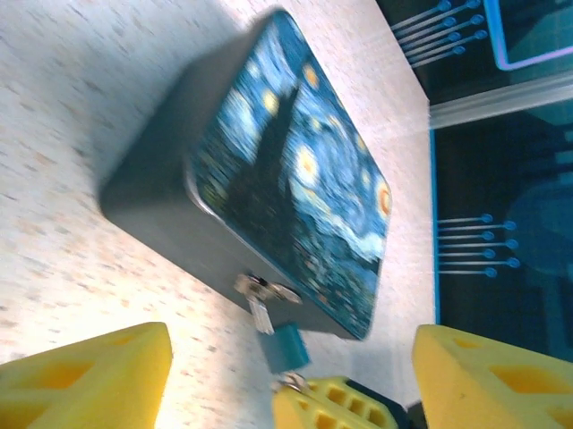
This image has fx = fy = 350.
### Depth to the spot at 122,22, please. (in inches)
Approx. 7.5 in.

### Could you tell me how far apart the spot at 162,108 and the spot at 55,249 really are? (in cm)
Approx. 9.1 cm.

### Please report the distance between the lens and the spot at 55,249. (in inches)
Approx. 6.0 in.

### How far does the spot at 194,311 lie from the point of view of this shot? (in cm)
Approx. 21.0 cm.

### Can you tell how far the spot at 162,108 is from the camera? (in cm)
Approx. 19.4 cm.

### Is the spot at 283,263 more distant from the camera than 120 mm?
Yes.

